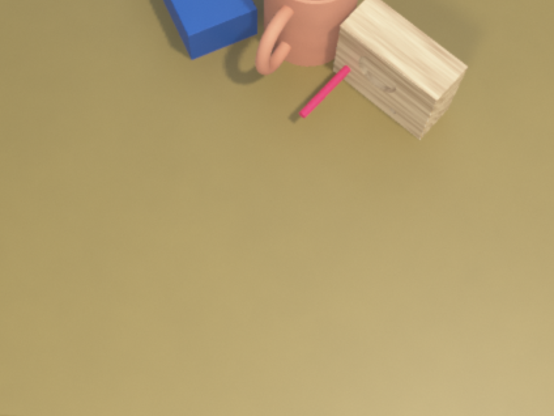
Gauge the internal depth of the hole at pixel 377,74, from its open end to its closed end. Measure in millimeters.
4
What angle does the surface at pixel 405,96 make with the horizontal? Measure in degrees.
90
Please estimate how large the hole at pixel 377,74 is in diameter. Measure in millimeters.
34
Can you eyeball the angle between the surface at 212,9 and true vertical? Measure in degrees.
90
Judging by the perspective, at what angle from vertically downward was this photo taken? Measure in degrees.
18
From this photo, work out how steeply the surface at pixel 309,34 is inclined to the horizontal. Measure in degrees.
90
